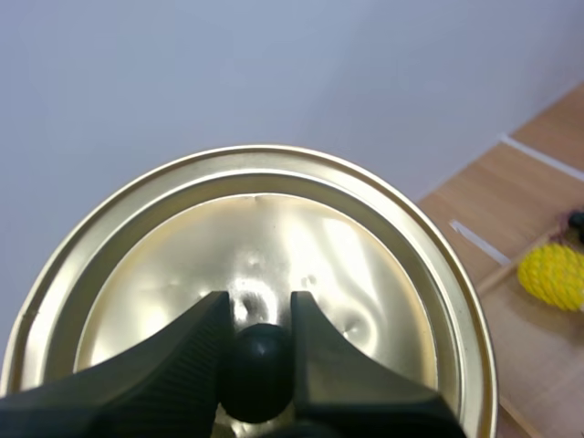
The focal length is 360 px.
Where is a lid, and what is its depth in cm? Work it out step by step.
Position in the image: (256, 223)
Edge pixels: (49, 260), (477, 301)
Size in pixels = √((477 - 49)² + (301 - 260)²) = 430 px
Real size ≈ 16.4 cm
Depth = focal length × real size / size in pixels = 360 × 16.4 / 430 = 13.7 cm
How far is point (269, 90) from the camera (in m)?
0.287
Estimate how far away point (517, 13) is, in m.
0.387
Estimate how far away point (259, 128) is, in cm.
30.2
